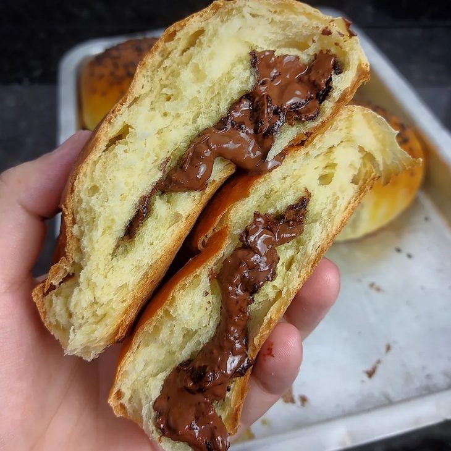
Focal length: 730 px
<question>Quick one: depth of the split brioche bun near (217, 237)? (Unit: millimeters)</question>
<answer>210</answer>
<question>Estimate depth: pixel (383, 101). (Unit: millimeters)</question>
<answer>354</answer>
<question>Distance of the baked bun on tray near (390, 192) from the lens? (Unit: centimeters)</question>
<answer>30.9</answer>
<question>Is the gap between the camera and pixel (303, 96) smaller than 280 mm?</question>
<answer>yes</answer>
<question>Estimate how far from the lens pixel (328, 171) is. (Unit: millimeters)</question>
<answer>222</answer>
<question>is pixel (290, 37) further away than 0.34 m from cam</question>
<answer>no</answer>
